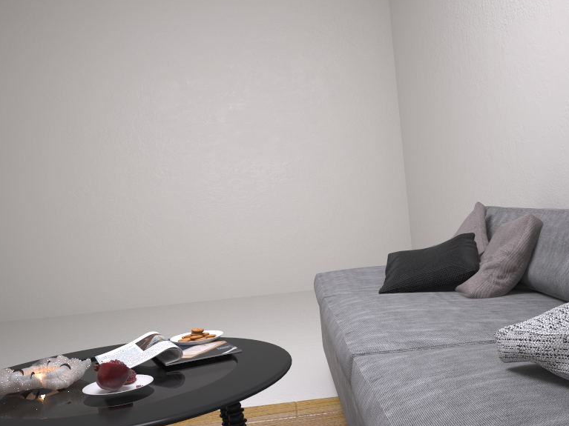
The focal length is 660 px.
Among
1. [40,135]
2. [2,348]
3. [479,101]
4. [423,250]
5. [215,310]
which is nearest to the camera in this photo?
[423,250]

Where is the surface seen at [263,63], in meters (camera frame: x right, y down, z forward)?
(-0.21, -1.49, 6.54)

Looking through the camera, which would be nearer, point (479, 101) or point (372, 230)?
point (479, 101)

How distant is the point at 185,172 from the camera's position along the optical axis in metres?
6.54

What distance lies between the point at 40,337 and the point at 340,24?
3.99m

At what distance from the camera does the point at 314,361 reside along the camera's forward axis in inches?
142

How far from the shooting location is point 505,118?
3.59 m

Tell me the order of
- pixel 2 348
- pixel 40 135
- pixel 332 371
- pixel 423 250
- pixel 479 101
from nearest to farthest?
1. pixel 332 371
2. pixel 423 250
3. pixel 479 101
4. pixel 2 348
5. pixel 40 135

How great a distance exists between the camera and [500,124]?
368 centimetres

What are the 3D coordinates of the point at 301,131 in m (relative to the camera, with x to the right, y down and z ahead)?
(0.17, -0.82, 6.55)

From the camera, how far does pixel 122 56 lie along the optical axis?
652 cm

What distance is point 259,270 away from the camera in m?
6.56

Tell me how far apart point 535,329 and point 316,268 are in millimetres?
5281

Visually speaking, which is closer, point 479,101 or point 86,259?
point 479,101

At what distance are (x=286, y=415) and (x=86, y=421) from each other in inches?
55.5

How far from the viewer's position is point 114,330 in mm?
5362

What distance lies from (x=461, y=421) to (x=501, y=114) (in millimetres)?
2846

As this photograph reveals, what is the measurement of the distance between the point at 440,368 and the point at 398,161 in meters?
5.21

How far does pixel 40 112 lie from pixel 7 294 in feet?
5.85

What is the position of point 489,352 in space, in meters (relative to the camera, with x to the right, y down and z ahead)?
(0.50, 0.34, 1.59)

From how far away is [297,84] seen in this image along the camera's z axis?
6.55 metres

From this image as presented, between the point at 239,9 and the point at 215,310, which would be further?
the point at 239,9

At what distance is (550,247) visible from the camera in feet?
7.40
